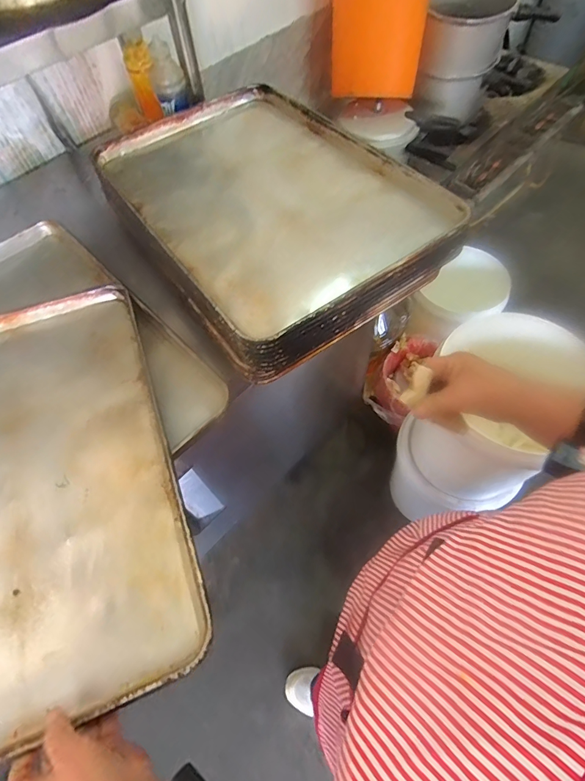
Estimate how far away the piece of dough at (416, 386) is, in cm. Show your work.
Edge pixels: (428, 367), (407, 407)
Actual size: about 4.8 cm
Size in pixels = sqrt((428 - 407)^2 + (407 - 367)^2) = 45 px
Focal length: about 410 px
Depth = focal length * actual size / size in pixels = 410 * 4.8 / 45 = 43.7 cm
